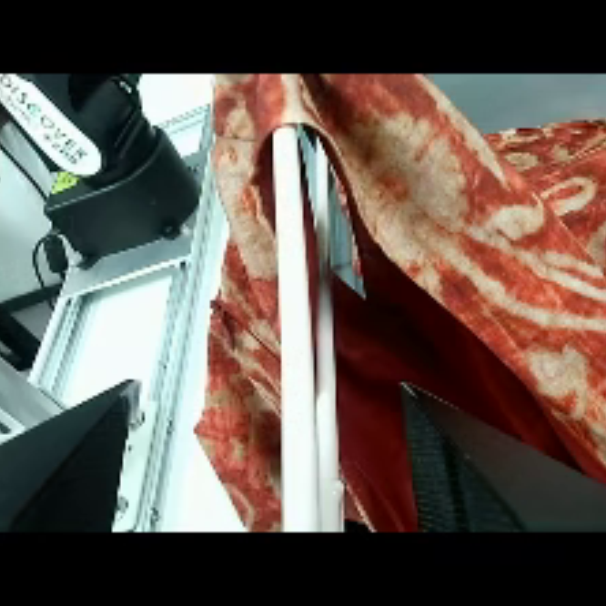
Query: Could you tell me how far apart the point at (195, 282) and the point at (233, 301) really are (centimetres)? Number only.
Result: 27.8
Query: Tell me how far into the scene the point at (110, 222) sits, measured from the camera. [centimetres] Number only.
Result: 61.6
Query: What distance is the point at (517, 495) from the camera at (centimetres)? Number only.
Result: 10.6
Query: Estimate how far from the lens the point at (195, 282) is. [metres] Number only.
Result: 0.572
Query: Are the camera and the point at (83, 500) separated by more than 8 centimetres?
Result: Yes
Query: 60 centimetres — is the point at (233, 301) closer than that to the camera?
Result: Yes
